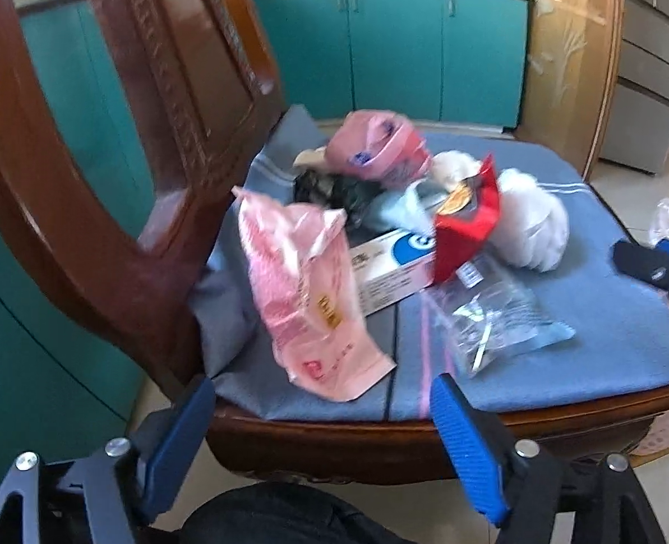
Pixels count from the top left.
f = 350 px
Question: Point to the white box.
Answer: <391, 266>

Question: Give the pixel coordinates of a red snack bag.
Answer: <467, 221>

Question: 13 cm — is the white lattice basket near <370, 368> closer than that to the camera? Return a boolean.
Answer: I can't spot any white lattice basket.

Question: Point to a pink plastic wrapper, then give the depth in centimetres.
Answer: <301, 294>, 17.5 cm

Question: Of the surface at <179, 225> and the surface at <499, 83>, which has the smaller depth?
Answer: The surface at <179, 225>.

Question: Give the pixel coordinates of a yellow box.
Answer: I don't see any yellow box in this image.

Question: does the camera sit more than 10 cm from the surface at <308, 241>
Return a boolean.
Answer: True

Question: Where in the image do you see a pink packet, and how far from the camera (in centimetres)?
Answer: <380, 145>, 24.0 cm

